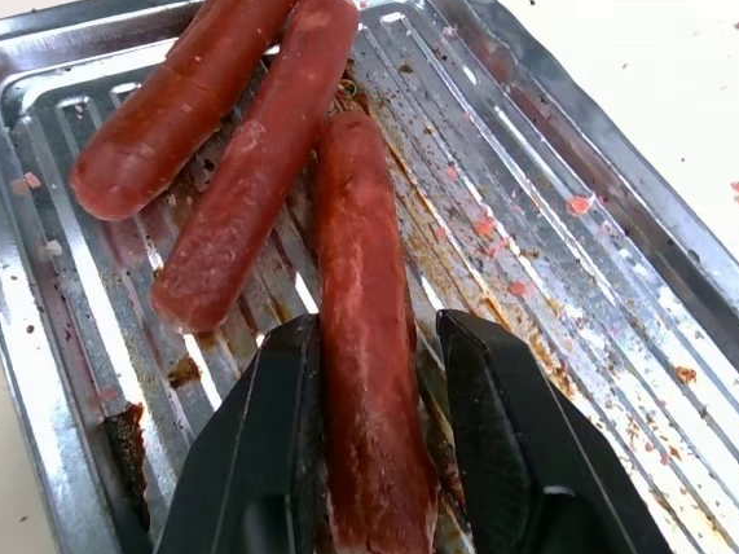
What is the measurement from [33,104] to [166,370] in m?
0.075

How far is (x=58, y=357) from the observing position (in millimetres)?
91

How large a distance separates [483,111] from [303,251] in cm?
6.4

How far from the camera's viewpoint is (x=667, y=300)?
11.9 centimetres

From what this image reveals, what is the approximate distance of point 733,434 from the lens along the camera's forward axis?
4.30 inches

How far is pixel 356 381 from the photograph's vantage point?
0.082 meters

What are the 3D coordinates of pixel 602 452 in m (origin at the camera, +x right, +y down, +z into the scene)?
(0.028, 0.021, 0.061)

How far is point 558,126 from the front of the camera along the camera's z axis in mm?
131

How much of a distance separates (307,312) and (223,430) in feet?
0.154

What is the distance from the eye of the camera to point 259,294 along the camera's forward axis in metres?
0.110

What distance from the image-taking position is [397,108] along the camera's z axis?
0.138m

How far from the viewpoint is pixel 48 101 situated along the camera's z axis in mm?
122

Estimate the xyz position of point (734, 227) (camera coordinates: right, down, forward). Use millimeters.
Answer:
(97, -13, 137)

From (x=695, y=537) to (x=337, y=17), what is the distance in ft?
0.442

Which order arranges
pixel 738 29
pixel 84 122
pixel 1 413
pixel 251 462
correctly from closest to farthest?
pixel 251 462, pixel 1 413, pixel 84 122, pixel 738 29

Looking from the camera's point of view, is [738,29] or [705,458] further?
[738,29]

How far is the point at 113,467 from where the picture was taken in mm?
89

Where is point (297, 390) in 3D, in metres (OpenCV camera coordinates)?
(-0.010, 0.016, 0.072)

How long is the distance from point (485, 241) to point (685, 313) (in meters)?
0.048

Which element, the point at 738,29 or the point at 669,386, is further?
the point at 738,29

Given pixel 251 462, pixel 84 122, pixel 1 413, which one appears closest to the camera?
pixel 251 462

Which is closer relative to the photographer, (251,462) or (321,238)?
(251,462)

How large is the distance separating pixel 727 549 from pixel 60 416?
12.7cm
